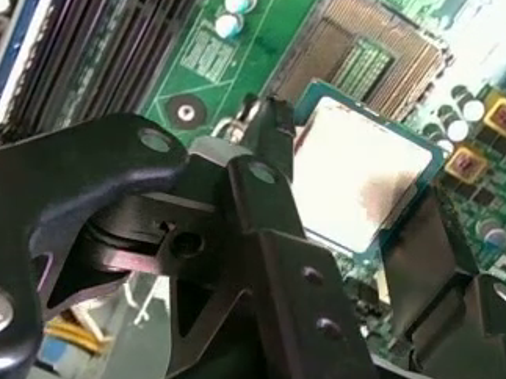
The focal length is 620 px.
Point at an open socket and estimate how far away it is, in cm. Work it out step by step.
Location: (375, 41)
Edges: (300, 30), (412, 105)
Size in the image = √((412 − 300)² + (105 − 30)²) = 135 px
True size ≈ 4.0 cm
Distance = focal length × true size / size in the image = 620 × 4.0 / 135 = 18.4 cm
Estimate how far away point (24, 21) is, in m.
0.15
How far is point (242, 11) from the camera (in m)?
0.17
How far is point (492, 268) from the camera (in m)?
0.22
